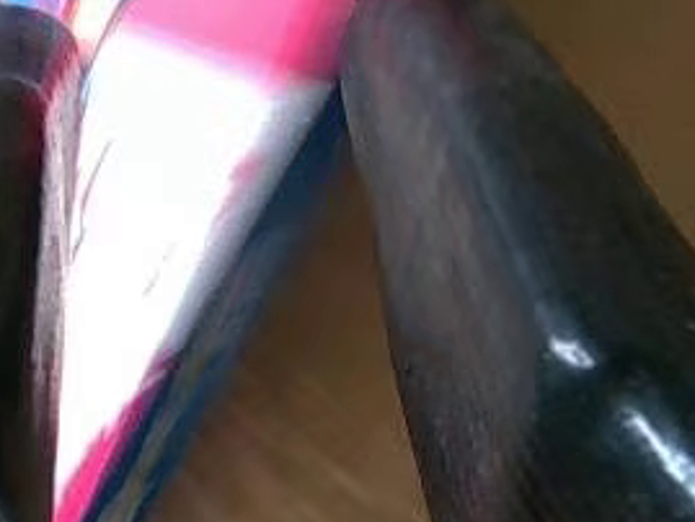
### Which of pixel (577, 107) and pixel (272, 502) is at the front, depth-wise? Tell me briefly.
Pixel (577, 107), I think.

### What is the depth value of pixel (678, 272) in mm? Tell me briefly.
That's 68 mm.

### Measure pixel (481, 29) to pixel (145, 378), straight line. Give it in mm. Tell me briefly.
Around 94 mm.

### From the camera's viewpoint, is pixel (474, 99) closer in than pixel (145, 378)?
Yes

### Report the depth value at pixel (538, 99). Give it in mm. Tell me briefly.
It's roughly 73 mm from the lens.

### Guess how far pixel (481, 29) is from the lens. Give it in mm. Tell me briefly.
About 81 mm from the camera.

### how far is pixel (272, 502) from pixel (538, 99) in real life
Give it in mm. Tell me briefly.
Approximately 109 mm.

### Find the distance between pixel (474, 99) and pixel (577, 107). Give it in mm. Tell me briefly.
They're about 7 mm apart.

